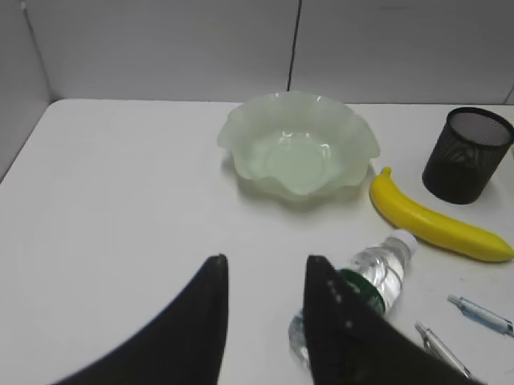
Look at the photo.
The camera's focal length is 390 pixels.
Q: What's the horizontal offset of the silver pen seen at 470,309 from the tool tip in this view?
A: right by 0.216 m
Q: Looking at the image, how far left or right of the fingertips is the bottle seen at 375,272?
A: right by 0.111 m
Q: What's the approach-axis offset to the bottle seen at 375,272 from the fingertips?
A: about 0.224 m
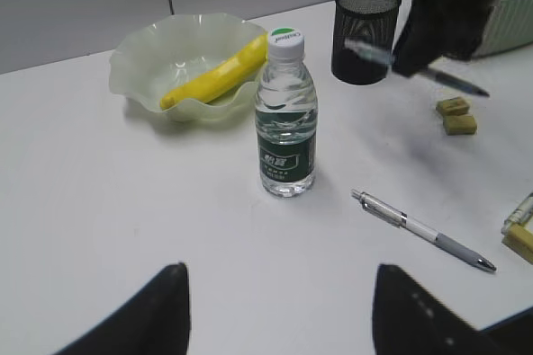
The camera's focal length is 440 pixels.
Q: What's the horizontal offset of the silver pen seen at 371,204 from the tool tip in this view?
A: right by 0.096 m
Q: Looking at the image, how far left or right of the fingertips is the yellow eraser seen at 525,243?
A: right by 0.219 m
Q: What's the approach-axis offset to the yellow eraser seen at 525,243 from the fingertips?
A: about 0.244 m
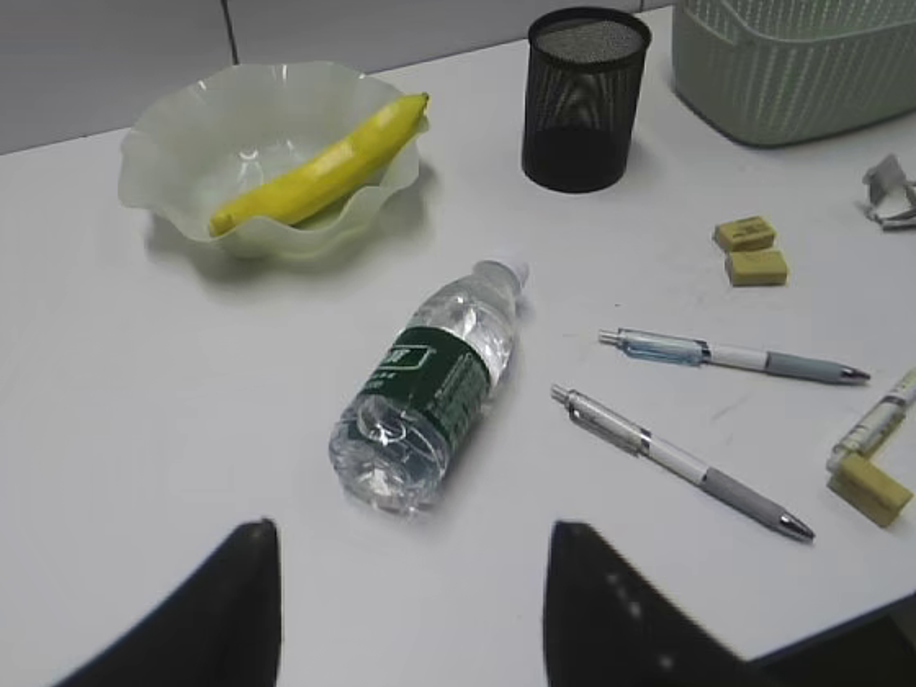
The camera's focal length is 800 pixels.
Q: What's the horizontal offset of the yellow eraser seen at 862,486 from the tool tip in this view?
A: right by 0.220 m
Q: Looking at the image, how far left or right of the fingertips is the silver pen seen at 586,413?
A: right by 0.101 m
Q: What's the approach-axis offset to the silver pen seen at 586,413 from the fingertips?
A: about 0.297 m
